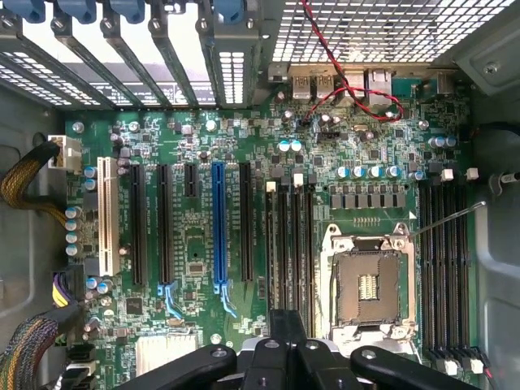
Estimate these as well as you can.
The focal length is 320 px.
Is the empty processor socket located at (366, 284) more than 5 inches in width? No
depth of the empty processor socket located at (366, 284)
Tell me briefly. The camera is separated from the empty processor socket located at (366, 284) by 10.0 inches.
